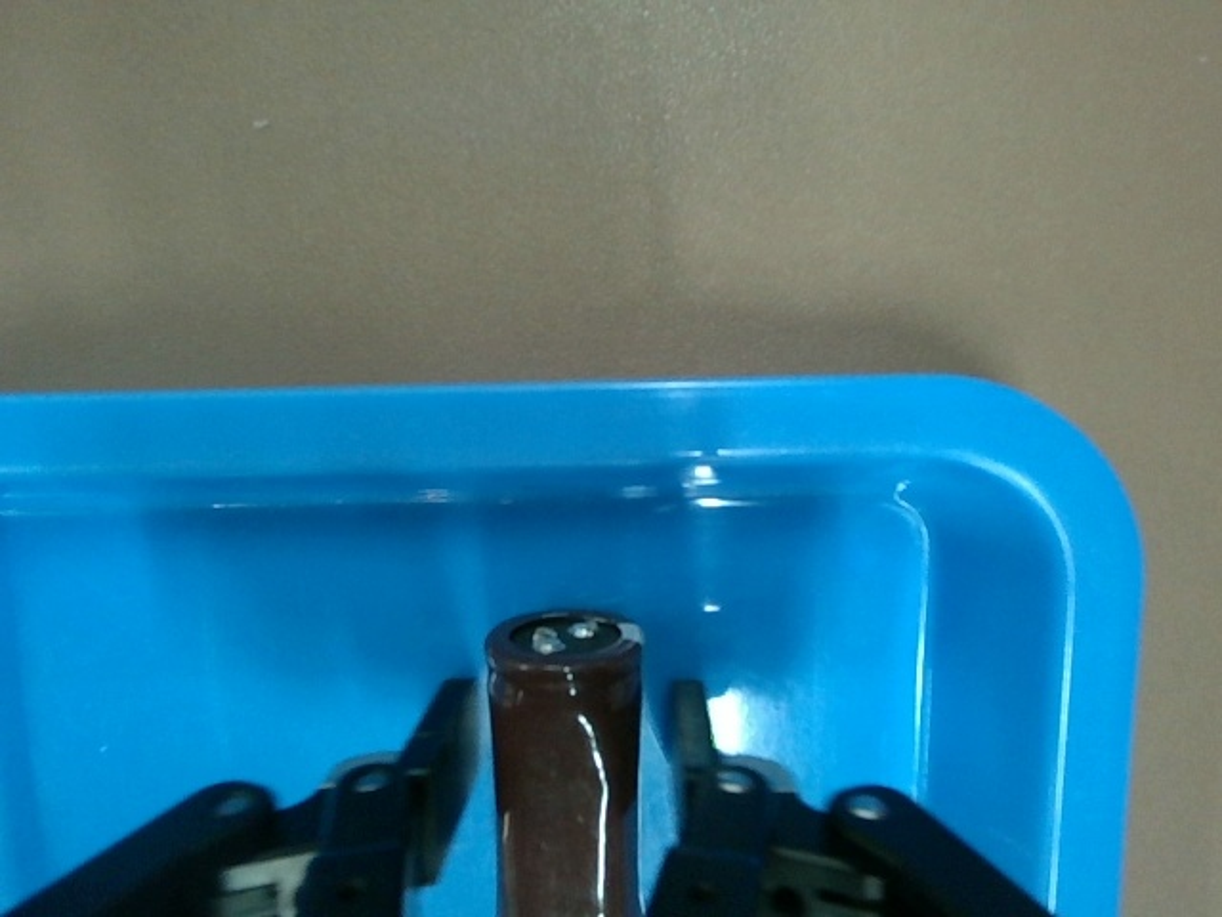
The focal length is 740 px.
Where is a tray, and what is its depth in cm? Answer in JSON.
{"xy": [888, 568], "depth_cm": 15.1}
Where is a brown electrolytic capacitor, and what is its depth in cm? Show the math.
Position in the image: (562, 667)
Opposite edges: (495, 764), (636, 764)
Span in pixels = 636 - 495 = 141 px
True span ≈ 2.5 cm
Distance = focal length · true span / span in pixels = 740 · 2.5 / 141 = 13.1 cm
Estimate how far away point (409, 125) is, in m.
0.142
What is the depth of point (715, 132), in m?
0.142
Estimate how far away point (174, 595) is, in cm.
15.1
